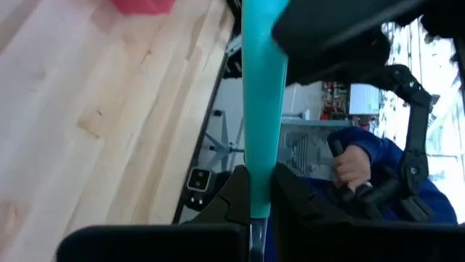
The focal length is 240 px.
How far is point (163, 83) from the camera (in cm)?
40.0
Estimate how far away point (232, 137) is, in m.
2.295
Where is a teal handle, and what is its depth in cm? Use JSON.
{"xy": [264, 57], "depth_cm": 7.3}
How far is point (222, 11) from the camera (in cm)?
55.9
